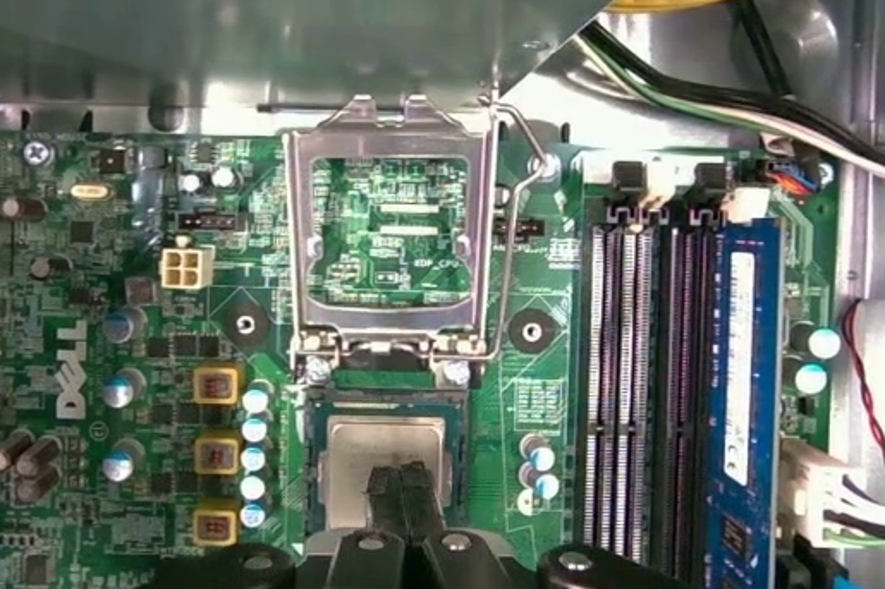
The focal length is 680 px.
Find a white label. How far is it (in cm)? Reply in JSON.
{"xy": [743, 261], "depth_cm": 15.8}
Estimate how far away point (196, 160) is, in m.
0.18
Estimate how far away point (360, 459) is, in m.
0.17
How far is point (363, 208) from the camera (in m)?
0.18
